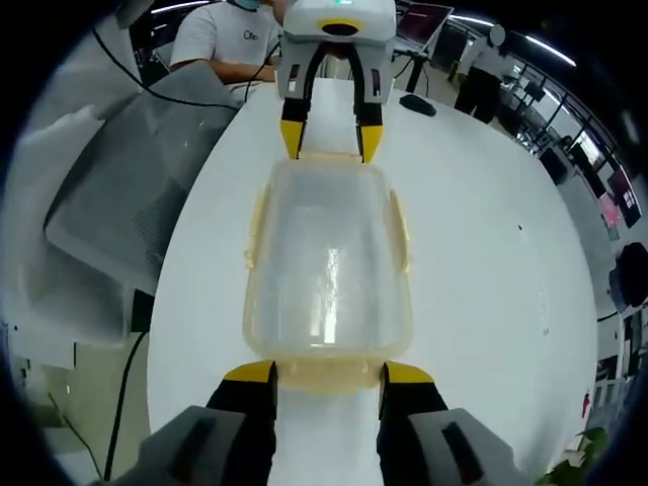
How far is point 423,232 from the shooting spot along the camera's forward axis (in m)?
0.260

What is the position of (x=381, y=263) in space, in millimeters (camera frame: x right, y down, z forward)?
(59, 6, 218)

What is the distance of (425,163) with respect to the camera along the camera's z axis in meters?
0.323

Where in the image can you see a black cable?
(169, 99)

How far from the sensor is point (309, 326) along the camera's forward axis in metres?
0.177

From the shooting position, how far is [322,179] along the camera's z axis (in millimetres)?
249

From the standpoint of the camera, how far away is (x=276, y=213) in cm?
24.6

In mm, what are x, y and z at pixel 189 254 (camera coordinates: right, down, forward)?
(-164, -4, 223)

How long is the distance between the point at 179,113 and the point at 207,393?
1.415 feet

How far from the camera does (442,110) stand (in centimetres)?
46.3

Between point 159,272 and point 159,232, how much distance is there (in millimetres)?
61

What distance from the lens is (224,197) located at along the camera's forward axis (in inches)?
10.20

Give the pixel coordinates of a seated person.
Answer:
[228,41]

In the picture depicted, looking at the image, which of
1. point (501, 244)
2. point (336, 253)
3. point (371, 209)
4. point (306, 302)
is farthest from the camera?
point (501, 244)

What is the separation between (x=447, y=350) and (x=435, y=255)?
119 mm

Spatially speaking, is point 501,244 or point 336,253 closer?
point 336,253

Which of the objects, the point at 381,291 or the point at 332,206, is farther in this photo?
the point at 332,206

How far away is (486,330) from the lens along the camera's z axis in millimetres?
210

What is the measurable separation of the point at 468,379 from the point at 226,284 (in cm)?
30.6
